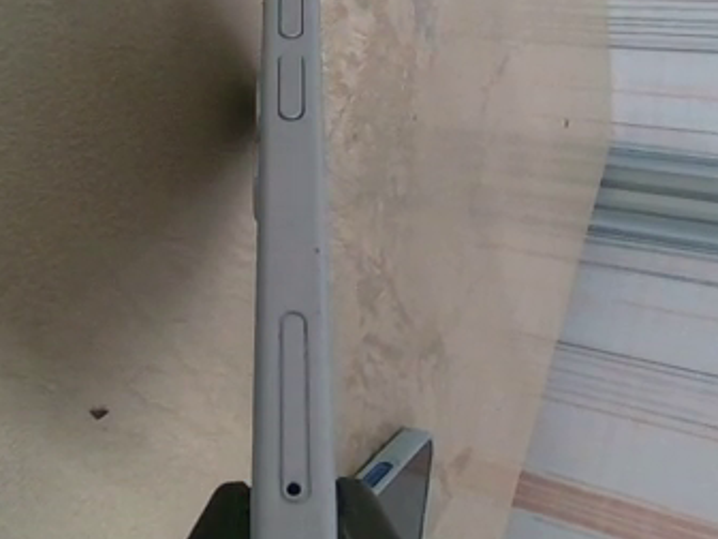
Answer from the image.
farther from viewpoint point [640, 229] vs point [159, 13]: Point [640, 229].
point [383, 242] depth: 26.9 cm.
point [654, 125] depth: 64.6 cm.
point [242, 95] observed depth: 17.7 cm.
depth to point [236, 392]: 19.9 cm.
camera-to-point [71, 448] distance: 14.7 cm.
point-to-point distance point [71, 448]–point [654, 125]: 58.6 cm.
